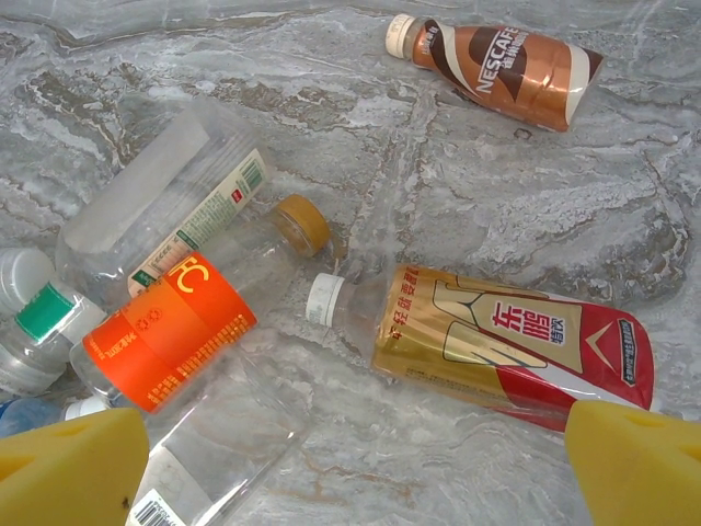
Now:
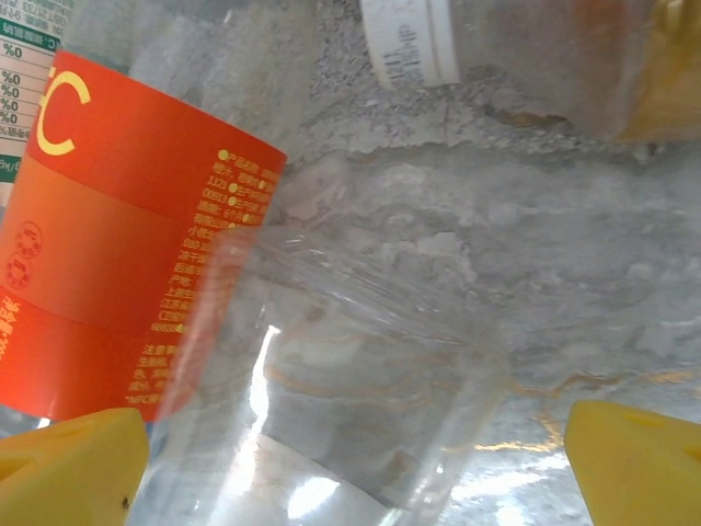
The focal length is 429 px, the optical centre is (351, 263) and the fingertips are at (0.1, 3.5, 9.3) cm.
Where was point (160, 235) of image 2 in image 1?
[203, 335]
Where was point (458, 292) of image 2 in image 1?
[301, 410]
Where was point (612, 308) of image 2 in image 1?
[360, 440]
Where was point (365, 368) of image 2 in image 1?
[242, 434]
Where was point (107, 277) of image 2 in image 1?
[176, 342]
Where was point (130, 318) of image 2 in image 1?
[172, 361]
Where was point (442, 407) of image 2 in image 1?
[271, 464]
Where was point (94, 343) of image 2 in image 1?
[155, 365]
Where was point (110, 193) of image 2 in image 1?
[197, 314]
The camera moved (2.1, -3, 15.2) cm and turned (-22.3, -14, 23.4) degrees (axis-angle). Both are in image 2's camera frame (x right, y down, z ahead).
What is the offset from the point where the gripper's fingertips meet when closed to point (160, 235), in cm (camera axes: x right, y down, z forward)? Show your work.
Match in image 1: (203, 335)
Lens distortion: small
Corrected for the turn = (203, 335) rotated by (22.3, 14, -23.4) degrees = (317, 200)
Parallax in x = 317 - 160 = 157 px
Pixels from centre = 317 - 351 = -34 px
Depth = (focal length · move right - pixels from centre · move ahead) / parallax = (429 · 2.1 - (-34) · 15.2) / 157 = (900.9 - (-516.8)) / 157 = 1417.7 / 157 = 9.0 cm
Right of the camera = (x - centre x) · depth / focal length = (160 - 351) · 9.0 / 429 = -4.0 cm
Down from the camera = (y - centre y) · depth / focal length = (235 - 263) · 9.0 / 429 = -0.6 cm
Offset = (right, down, depth) - fingertips = (-4.0, -0.6, 9.0) - (0.1, 3.5, 9.3) = (-4.1, -4.1, -0.3) cm
Is that point where the fingertips would close? no
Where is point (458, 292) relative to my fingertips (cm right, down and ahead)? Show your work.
Match in image 1: (301, 410)
Lens distortion: small
Corrected for the turn = (301, 410) rotated by (22.3, 14, -23.4) degrees = (432, 228)
Parallax in y = 228 - 292 = -64 px
Pixels from centre = 228 - 263 = -35 px
Depth = (focal length · move down - pixels from centre · move ahead) / parallax = (429 · (-3) - (-35) · 15.2) / (-64) = (-1287 - (-532)) / (-64) = -755 / (-64) = 11.8 cm
Right of the camera = (x - centre x) · depth / focal length = (458 - 351) · 11.8 / 429 = 2.9 cm
Down from the camera = (y - centre y) · depth / focal length = (292 - 263) · 11.8 / 429 = 0.8 cm
Offset = (right, down, depth) - fingertips = (2.9, 0.8, 11.8) - (0.1, 3.5, 9.3) = (2.8, -2.7, 2.5) cm
Is that point where the fingertips would close? no
